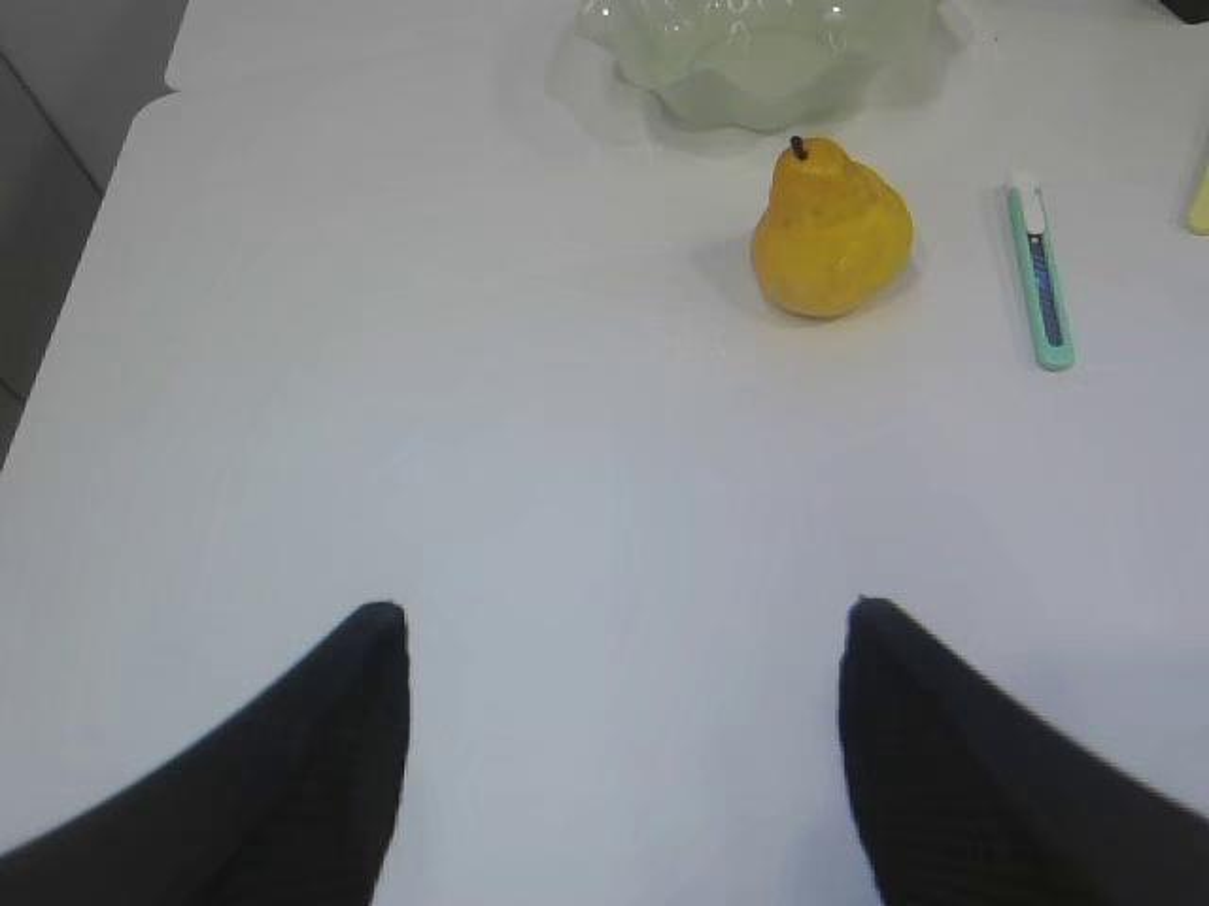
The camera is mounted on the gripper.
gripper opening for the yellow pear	7.2 cm
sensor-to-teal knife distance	45.0 cm
